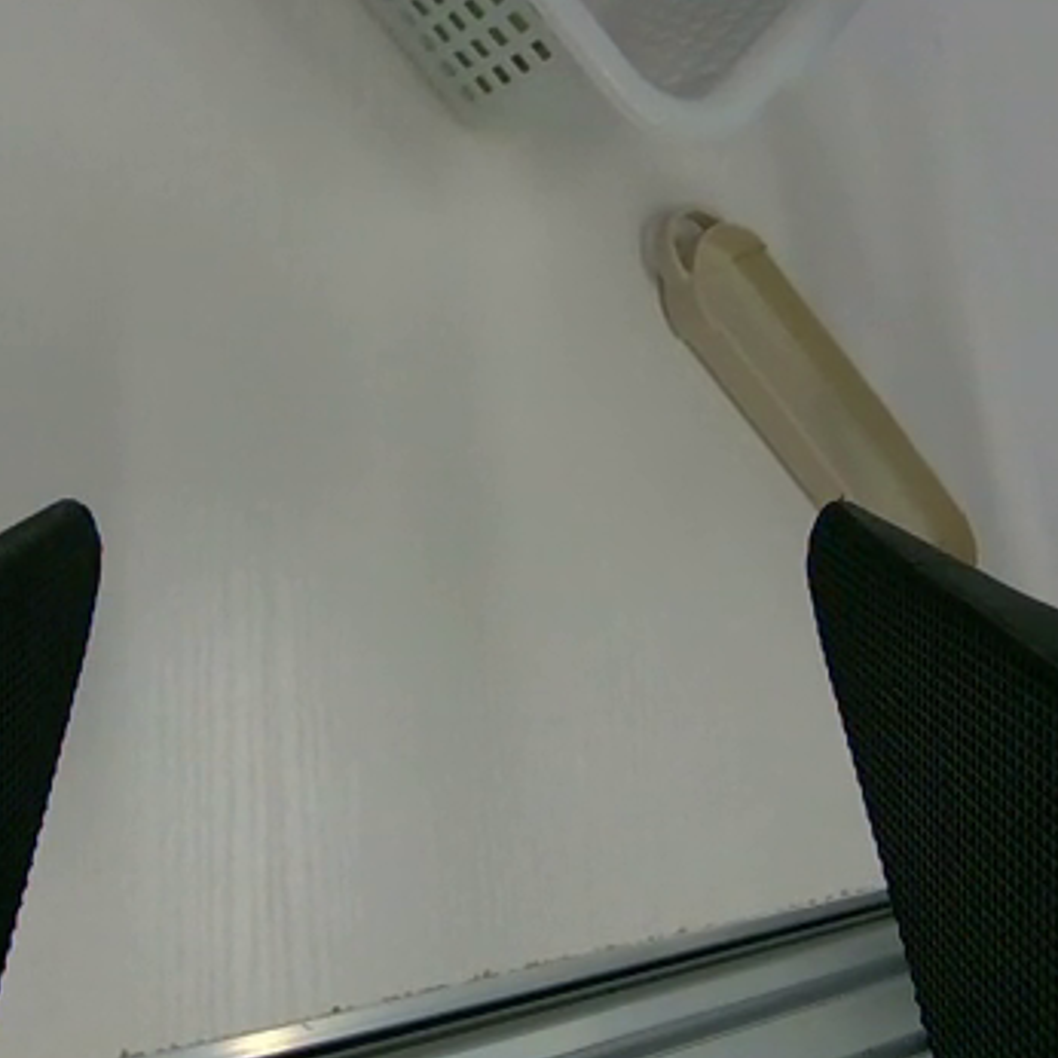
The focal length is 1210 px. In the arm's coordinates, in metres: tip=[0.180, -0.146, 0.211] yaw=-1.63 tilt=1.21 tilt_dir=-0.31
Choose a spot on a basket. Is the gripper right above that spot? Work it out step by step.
Basket: pixel (689, 35)
Where the gripper would land: (38, 636)
Gap right in the picture ~ 0.177 m
Gap up in the picture ~ 0.200 m
Picture right, in the arm's axes = (cos(yaw), sin(yaw)) = (cos(-1.63), sin(-1.63)) = (-0.059, -0.998)
Picture up, in the arm's axes = (-sin(yaw), cos(yaw)) = (0.998, -0.059)
Move = gap right * picture right + gap up * picture up = 0.177 * (-0.059, -0.998) + 0.200 * (0.998, -0.059) = (0.189, -0.188) m
New position = tip + move = (0.180, -0.146) + (0.189, -0.188) = (0.369, -0.334) m
Distance to move = sqrt(0.189**2 + (-0.188)**2) = 0.267 m
Lined up (within 0.02 m)? 0.267 >= 0.02, so no
